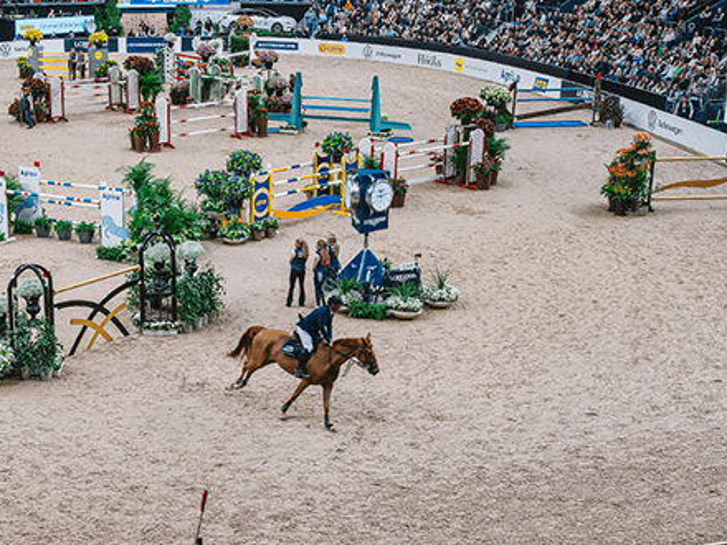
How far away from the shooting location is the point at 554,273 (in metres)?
21.1

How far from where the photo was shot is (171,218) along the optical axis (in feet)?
65.1

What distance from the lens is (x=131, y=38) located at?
164 feet

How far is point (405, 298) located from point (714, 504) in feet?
22.2

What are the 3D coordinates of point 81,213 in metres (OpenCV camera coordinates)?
(-5.97, -1.25, 23.97)

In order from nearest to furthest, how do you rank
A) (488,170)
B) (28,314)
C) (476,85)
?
(28,314)
(488,170)
(476,85)

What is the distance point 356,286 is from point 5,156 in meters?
14.3

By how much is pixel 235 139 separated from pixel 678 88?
1450cm

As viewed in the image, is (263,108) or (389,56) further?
(389,56)

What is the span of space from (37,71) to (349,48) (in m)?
13.7

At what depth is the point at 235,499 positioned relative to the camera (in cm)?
1240

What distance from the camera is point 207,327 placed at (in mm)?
17818

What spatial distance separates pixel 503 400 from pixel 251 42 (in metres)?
30.9

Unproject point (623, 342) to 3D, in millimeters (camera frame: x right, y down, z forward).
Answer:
(3812, 1042, 17720)

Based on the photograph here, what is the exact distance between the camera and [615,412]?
15.2 metres

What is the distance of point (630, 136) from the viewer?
34.6m

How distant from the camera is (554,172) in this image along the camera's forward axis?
2943 cm

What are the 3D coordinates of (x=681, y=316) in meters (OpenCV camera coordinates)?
(4.96, 0.69, 18.99)

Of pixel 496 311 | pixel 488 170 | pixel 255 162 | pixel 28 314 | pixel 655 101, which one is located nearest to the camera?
pixel 28 314

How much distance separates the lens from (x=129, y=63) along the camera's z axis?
3610cm

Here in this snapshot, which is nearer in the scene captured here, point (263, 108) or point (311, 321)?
point (311, 321)

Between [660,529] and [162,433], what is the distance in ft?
18.8

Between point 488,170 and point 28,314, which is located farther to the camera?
point 488,170
